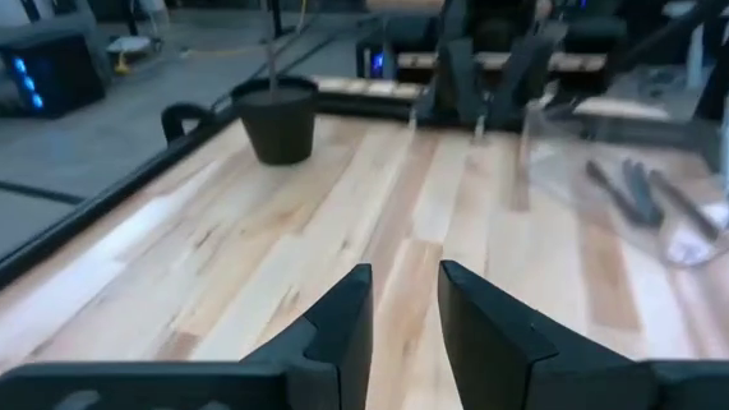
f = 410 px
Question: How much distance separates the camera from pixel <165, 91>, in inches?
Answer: 128.1 in

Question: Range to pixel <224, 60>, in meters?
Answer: 3.878 m

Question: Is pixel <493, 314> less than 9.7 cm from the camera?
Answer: Yes

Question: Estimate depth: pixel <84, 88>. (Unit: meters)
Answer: 2.958 m

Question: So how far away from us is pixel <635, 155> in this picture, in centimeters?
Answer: 58.0 cm

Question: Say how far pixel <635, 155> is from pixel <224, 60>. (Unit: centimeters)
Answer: 392.7 cm

